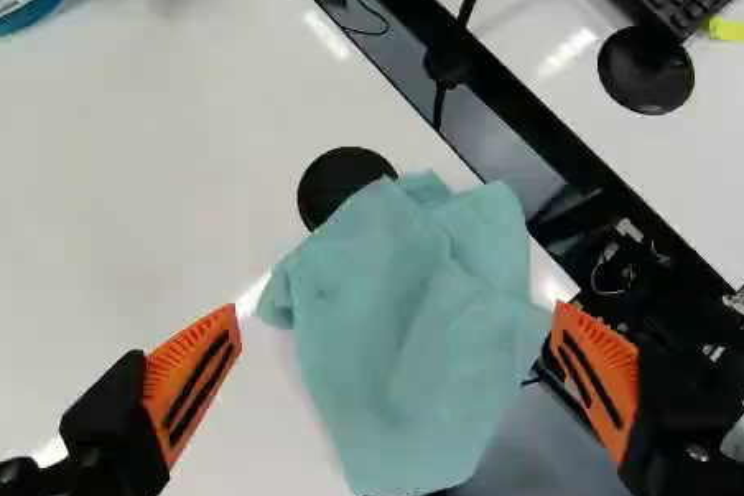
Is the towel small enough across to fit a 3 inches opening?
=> No.
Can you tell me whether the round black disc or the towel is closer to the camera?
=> The towel.
